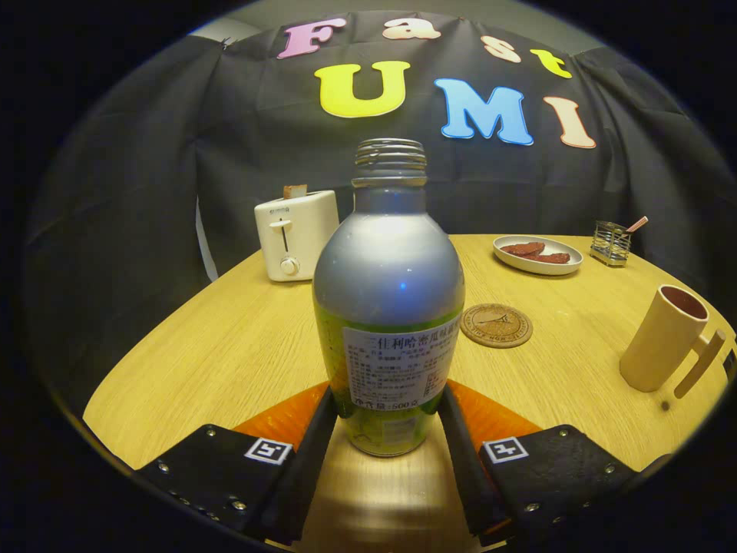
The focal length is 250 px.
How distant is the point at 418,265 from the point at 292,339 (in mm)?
236

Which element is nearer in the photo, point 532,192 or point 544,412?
point 544,412

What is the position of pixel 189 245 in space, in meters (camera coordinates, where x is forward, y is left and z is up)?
(0.666, 0.589, 0.122)

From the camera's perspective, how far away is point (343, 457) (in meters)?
0.13

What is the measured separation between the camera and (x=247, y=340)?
276 mm

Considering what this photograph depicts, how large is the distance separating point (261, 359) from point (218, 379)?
0.06m

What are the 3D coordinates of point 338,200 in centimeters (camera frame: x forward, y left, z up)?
(70.0, 8.9, 25.2)

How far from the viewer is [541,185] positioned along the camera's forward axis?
63.8cm

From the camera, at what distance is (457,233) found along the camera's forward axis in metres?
0.72

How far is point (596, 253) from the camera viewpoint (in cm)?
41.3

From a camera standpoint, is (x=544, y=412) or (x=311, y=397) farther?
(x=544, y=412)

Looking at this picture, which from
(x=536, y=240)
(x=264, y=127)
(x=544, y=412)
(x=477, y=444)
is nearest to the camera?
(x=477, y=444)

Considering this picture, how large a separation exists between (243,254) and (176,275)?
25.4 cm

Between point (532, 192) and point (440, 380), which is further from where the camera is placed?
point (532, 192)

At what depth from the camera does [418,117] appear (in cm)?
59.2

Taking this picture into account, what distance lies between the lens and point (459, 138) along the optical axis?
609 millimetres

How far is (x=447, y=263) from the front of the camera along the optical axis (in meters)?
0.09

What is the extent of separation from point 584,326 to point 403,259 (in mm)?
303

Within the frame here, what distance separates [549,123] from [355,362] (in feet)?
3.35

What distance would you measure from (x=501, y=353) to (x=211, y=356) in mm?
327

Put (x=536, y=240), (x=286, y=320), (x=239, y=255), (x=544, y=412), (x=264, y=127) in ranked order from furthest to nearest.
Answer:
(x=239, y=255) → (x=264, y=127) → (x=536, y=240) → (x=286, y=320) → (x=544, y=412)

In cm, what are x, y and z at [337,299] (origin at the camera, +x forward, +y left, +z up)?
(8.5, 1.1, -0.9)

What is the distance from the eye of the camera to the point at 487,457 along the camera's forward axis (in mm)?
56
